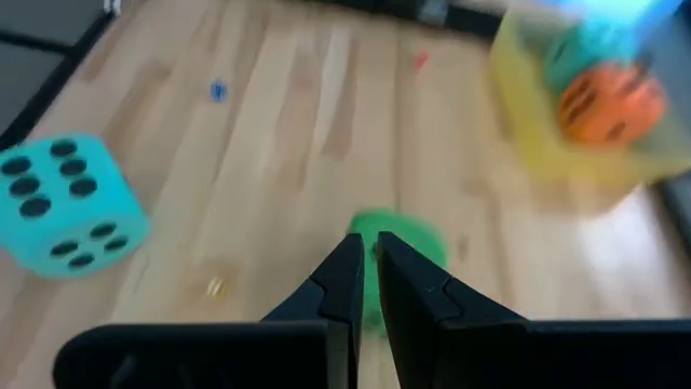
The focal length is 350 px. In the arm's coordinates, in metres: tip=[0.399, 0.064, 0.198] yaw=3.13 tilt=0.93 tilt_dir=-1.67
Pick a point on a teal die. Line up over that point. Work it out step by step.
Teal die: pixel (72, 217)
Going straight down, the gripper lands at: (326, 352)
Error right in the picture ≈ -0.179 m
Error up in the picture ≈ 0.066 m
Picture right, in the arm's axes = (cos(yaw), sin(yaw)) = (cos(3.13), sin(3.13)) = (-1.000, 0.012)
Picture up, in the arm's axes = (-sin(yaw), cos(yaw)) = (-0.012, -1.000)
Move = error right × picture right + error up × picture up = -0.179 × (-1.000, 0.012) + 0.066 × (-0.012, -1.000) = (0.178, -0.068) m
Target = tip + move = (0.399, 0.064) + (0.178, -0.068) = (0.577, -0.004) m
Length of the move = √(0.178² + (-0.068)²) = 0.191 m
Lined up before moving (within 0.02 m)? 0.191 ≥ 0.02, so no
